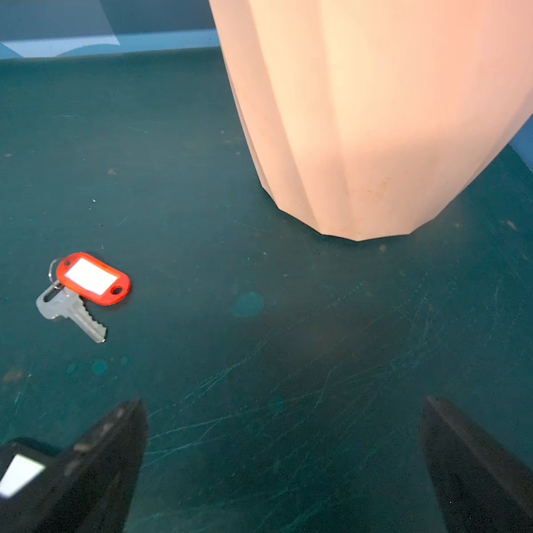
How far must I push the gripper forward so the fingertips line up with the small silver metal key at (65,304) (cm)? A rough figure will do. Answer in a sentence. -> To be level with the small silver metal key at (65,304), the gripper must still advance 9cm.
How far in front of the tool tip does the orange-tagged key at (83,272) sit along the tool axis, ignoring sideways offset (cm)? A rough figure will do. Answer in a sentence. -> The approach-axis offset between the TCP and the orange-tagged key at (83,272) is 11cm.
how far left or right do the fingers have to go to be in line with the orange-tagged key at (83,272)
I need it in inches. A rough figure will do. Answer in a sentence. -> Measured sideways from the fingers, the position of the orange-tagged key at (83,272) is 5in to the left.
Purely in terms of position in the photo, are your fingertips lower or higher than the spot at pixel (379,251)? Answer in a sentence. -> In the photo, the fingertips appear lower than the spot at pixel (379,251).
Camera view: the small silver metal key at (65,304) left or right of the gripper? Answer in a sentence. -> Compared with the jaws, the small silver metal key at (65,304) is off to the left.
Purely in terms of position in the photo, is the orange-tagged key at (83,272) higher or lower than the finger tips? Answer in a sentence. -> The orange-tagged key at (83,272) is higher in the photo.
